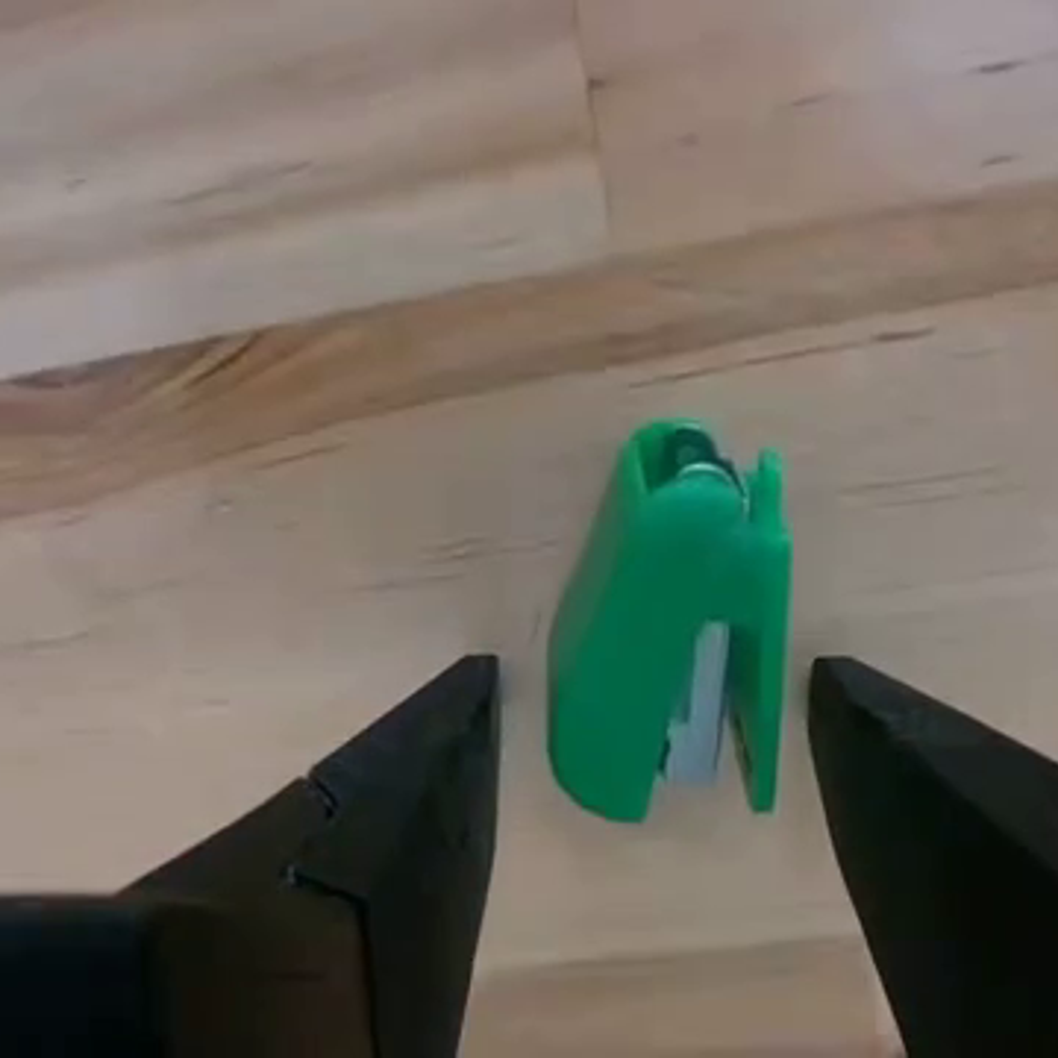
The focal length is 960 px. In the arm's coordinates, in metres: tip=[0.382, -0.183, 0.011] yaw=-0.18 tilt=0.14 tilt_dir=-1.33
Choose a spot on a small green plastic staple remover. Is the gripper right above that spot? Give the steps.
Small green plastic staple remover: at (665, 650)
Going straight down, the gripper lands at: (653, 703)
Gap right in the picture ≈ -0.001 m
Gap up in the picture ≈ 0.017 m
Picture right, in the arm's axes = (cos(yaw), sin(yaw)) = (cos(-0.18), sin(-0.18)) = (0.984, -0.179)
Picture up, in the arm's axes = (-sin(yaw), cos(yaw)) = (0.179, 0.984)
Move = gap right × picture right + gap up × picture up = -0.001 × (0.984, -0.179) + 0.017 × (0.179, 0.984) = (0.002, 0.017) m
Target = tip + move = (0.382, -0.183) + (0.002, 0.017) = (0.384, -0.166) m
Length of the move = √(0.002² + 0.017²) = 0.017 m
Lined up (within 0.02 m)? 0.017 < 0.02, so yes
